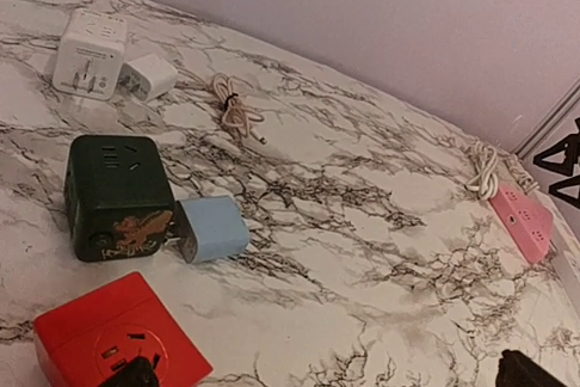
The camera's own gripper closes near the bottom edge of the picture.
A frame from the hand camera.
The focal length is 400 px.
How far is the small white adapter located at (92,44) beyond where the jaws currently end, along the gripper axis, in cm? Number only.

22.8

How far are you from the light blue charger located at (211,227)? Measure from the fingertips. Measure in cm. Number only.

18.3

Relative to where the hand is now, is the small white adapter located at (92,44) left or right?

left

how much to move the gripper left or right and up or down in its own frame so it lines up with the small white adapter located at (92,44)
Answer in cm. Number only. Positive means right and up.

(-18.5, 6.5)

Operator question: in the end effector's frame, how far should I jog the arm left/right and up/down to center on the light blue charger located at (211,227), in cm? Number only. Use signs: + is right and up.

(-7.6, -5.4)

